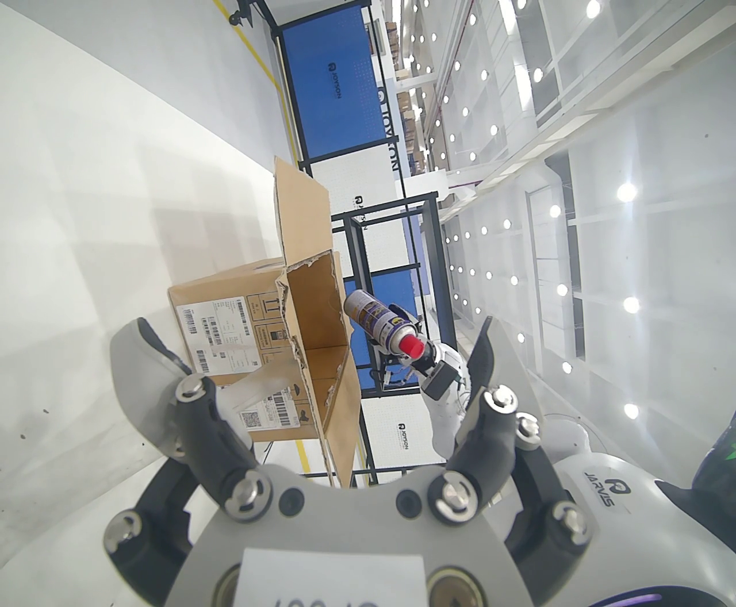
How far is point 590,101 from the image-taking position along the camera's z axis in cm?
299.7

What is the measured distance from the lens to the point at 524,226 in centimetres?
466.9

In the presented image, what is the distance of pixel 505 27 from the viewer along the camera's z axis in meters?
3.46

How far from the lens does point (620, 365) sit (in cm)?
358.0

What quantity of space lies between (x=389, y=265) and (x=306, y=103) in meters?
2.06

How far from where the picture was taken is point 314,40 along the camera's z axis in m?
2.90

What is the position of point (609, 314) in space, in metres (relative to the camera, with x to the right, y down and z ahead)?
(3.564, 0.077, 3.634)

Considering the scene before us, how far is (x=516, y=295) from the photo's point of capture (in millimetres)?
5214

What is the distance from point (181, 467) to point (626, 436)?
18.052ft

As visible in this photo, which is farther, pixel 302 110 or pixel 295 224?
pixel 302 110

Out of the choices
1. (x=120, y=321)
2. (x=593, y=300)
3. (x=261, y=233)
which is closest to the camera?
(x=120, y=321)

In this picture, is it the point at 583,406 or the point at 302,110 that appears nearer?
the point at 302,110

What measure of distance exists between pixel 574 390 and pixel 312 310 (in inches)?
212.99

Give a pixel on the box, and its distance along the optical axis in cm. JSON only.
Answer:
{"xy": [231, 322], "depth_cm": 33.8}

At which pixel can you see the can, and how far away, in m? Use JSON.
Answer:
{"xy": [376, 320], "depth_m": 0.504}

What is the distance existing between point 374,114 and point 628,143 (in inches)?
120.17

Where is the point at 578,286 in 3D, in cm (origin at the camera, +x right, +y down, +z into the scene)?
(344.3, -33.4, 403.9)

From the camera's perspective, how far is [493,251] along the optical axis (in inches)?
219.50

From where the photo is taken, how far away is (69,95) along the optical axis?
240 millimetres
